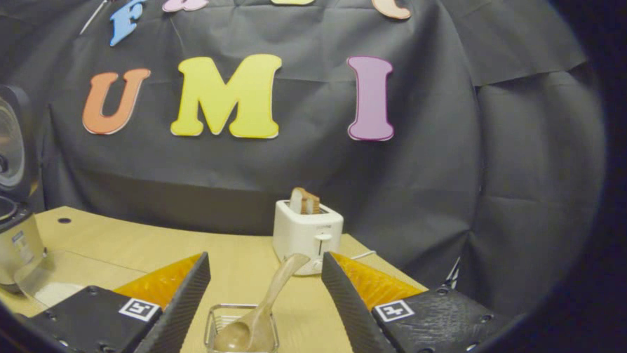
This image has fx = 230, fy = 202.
Please tell me the depth of point x=290, y=211 as seen from the camera. Report lengths in metres. Digits only. -> 0.512
What depth would a depth sensor at the camera report for the spoon at x=257, y=316? Report lengths in metres. Digits only. -> 0.189
Looking from the camera, how much further away is point x=357, y=54 than the toaster at x=307, y=236? Report lengths in metres. Digits only. -> 0.209
How much distance separates the camera from point x=313, y=248? Report lengths in metres. Digits only. -> 0.455
In the actual world, the spoon at x=257, y=316 is how far from the toaster at x=307, y=236? Report lengths in metres. Digits only. -> 0.266
Would you say point x=379, y=255 lies more than 2 metres from where the camera is? Yes or no? -> No.
